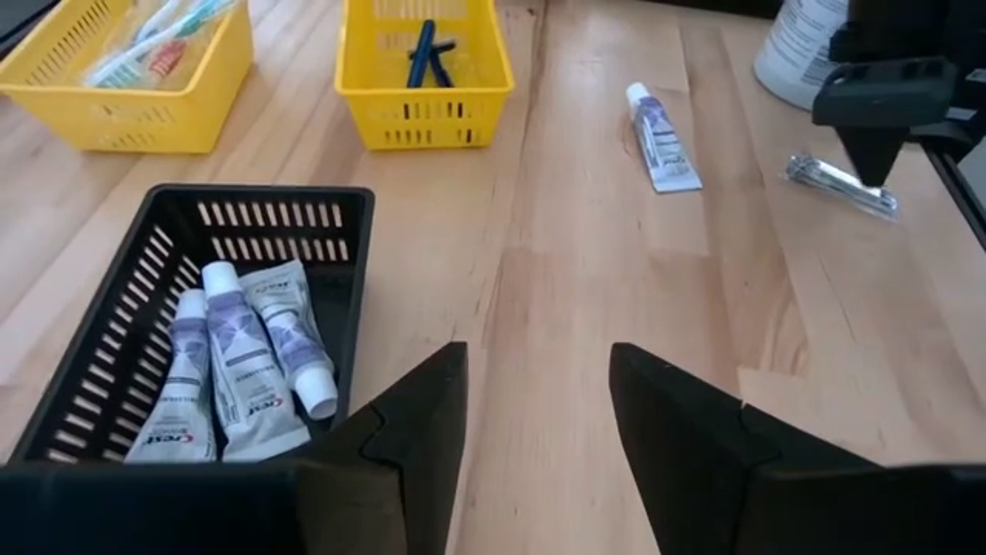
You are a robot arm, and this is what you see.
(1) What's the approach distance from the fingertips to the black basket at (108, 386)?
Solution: 0.084 m ahead.
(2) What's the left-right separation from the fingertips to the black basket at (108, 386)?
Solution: 0.174 m left, more or less.
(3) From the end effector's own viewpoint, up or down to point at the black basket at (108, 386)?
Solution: Down, as the camera sees it.
